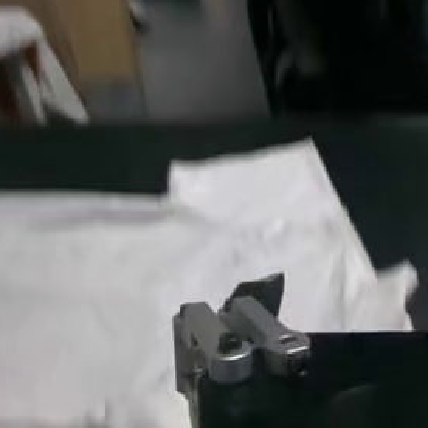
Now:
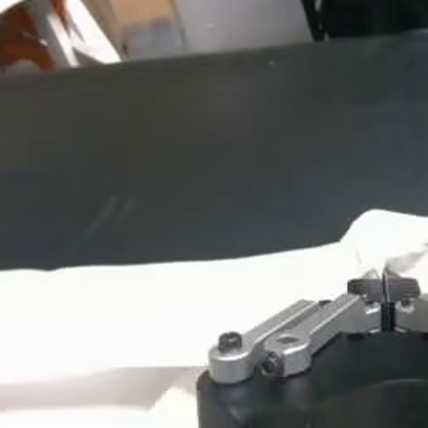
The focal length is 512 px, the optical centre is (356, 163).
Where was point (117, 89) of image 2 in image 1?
[103, 146]
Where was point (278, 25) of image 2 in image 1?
[237, 95]
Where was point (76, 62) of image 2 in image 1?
[43, 112]
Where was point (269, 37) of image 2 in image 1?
[226, 104]
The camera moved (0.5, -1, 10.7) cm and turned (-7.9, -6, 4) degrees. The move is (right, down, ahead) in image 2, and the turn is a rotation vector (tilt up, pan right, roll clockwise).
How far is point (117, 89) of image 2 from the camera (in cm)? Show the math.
Match in image 1: (103, 146)
Lens distortion: small
With the camera's turn undone = (103, 146) rotated by (7.9, 6, -4) degrees = (161, 92)
Shift in x = 161 − 117 = 44 px
Pixels from centre = 161 − 356 = -195 px
Depth = (focal length × move right − pixels from centre × move ahead) / shift = (512 × 0.5 − (-195) × 10.7) / 44 = (256 − (-2086.5)) / 44 = 2342.5 / 44 = 53.2 cm
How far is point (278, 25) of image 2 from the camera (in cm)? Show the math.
Match in image 1: (237, 95)
Lens distortion: small
With the camera's turn undone = (237, 95) rotated by (7.9, 6, -4) degrees = (283, 30)
Shift in x = 283 − 278 = 5 px, too small to triangulate
Depth ≈ 267.1 cm
